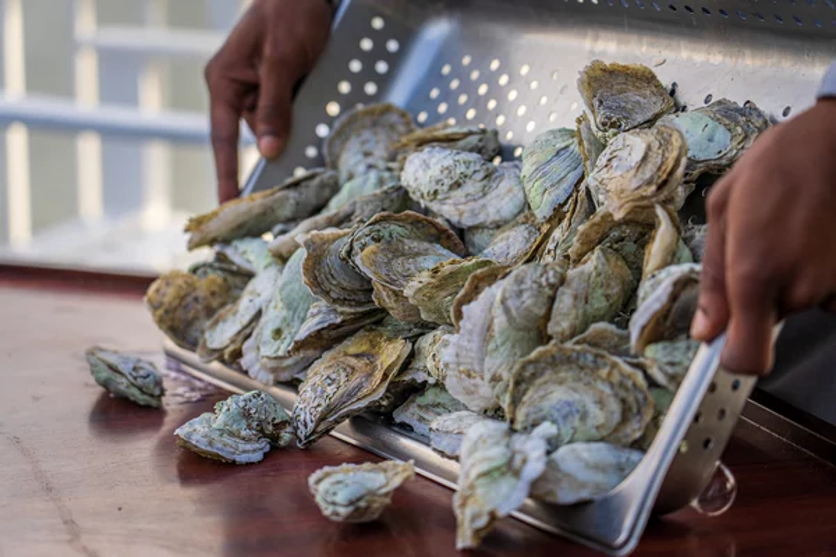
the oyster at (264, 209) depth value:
1.05 meters
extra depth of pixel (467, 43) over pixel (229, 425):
0.29 meters
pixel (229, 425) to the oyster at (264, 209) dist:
0.25 meters
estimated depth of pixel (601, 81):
0.87 meters
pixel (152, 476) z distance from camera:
0.81 meters
